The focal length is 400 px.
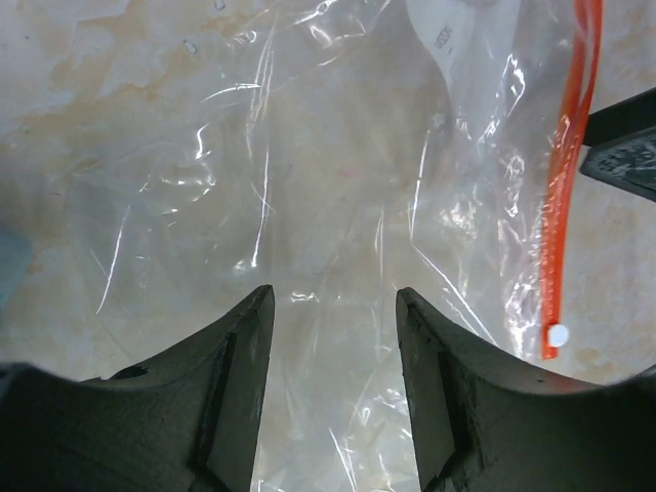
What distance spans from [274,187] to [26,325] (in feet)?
0.395

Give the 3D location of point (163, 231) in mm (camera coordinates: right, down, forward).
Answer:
(-76, -7, 180)

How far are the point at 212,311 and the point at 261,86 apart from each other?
0.359 ft

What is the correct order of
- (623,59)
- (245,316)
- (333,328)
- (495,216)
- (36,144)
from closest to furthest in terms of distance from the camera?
1. (245,316)
2. (36,144)
3. (333,328)
4. (495,216)
5. (623,59)

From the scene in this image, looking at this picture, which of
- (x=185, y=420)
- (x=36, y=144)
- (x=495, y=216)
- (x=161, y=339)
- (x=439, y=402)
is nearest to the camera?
(x=185, y=420)

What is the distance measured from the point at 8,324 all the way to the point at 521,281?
28.2cm

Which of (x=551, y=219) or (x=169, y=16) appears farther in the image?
(x=551, y=219)

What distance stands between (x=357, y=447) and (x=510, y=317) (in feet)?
0.435

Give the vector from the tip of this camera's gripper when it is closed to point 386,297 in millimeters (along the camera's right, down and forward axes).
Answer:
(30, 10, 81)

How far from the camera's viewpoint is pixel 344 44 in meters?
0.202

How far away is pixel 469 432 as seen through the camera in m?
0.069

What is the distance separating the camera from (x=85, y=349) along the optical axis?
0.173 m

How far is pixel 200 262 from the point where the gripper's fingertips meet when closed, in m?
0.075

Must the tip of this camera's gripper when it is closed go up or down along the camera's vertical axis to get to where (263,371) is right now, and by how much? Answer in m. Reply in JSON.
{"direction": "down", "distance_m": 0.022}

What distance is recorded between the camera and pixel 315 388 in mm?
219

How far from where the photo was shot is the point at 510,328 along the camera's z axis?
272 millimetres

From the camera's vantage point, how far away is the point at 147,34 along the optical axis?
0.167 metres

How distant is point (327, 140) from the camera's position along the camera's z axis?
0.205 metres

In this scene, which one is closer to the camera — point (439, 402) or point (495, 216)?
point (439, 402)

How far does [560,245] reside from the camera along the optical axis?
0.279 m

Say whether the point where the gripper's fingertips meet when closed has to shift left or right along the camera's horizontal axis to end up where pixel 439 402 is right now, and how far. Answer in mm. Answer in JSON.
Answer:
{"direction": "right", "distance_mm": 23}

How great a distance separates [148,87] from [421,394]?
16.2 cm

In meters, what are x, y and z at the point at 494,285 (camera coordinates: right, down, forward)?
(0.106, 0.025, 0.261)

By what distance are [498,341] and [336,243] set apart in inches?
5.50

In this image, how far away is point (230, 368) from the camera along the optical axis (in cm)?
9.1

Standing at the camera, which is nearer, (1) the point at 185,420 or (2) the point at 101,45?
(1) the point at 185,420

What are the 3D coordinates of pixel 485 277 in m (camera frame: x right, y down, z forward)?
(0.098, 0.020, 0.257)
